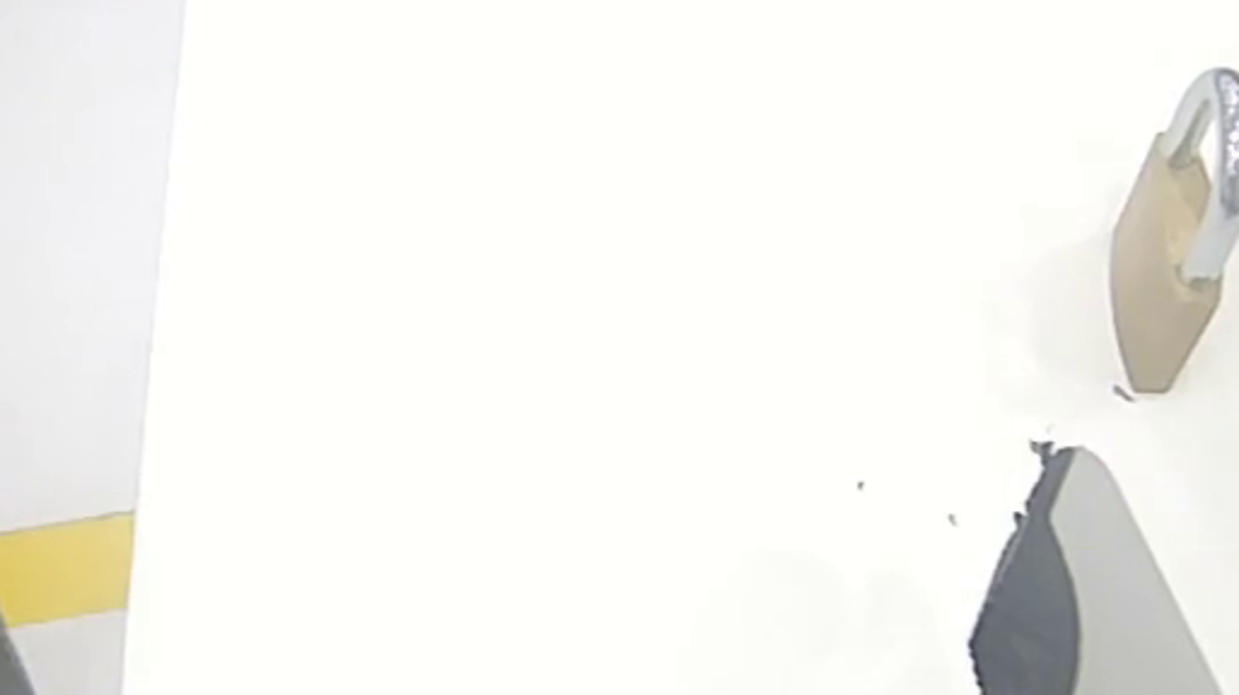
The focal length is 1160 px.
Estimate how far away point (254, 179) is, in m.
0.338
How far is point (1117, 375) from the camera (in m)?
0.250
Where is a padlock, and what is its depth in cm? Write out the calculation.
Location: (1196, 187)
Opposite edges: (1128, 377), (1233, 71)
Apparent size = sqrt((1233 - 1128)^2 + (377 - 71)^2) = 324 px
Actual size: about 6.6 cm
Depth = focal length * actual size / apparent size = 1160 * 6.6 / 324 = 23.6 cm
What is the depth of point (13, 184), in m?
1.391
